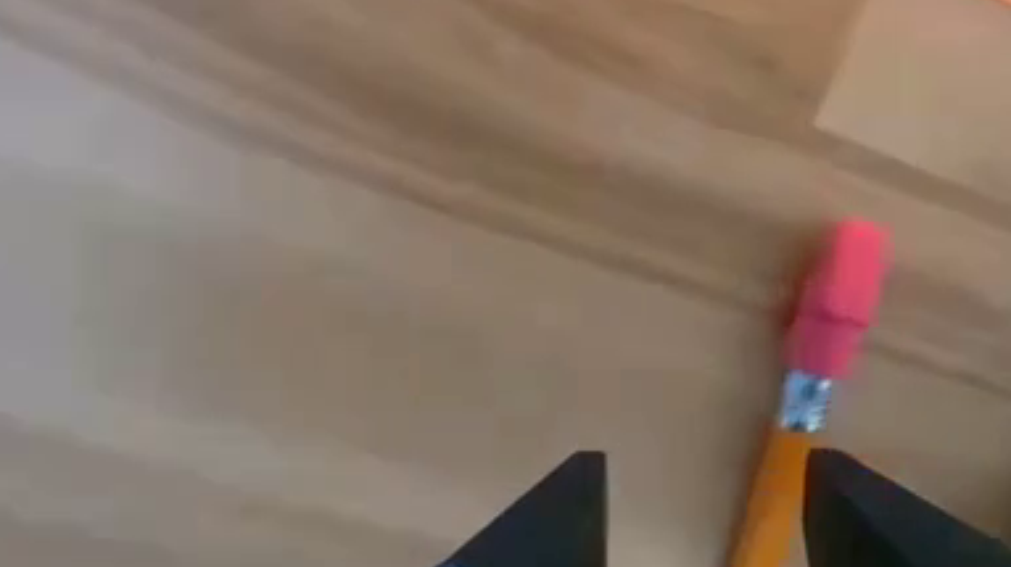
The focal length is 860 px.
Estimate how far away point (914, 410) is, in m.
0.155
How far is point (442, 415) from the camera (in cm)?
13.9
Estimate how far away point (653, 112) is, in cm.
13.6
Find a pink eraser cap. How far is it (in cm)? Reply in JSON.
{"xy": [846, 280], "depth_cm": 14.2}
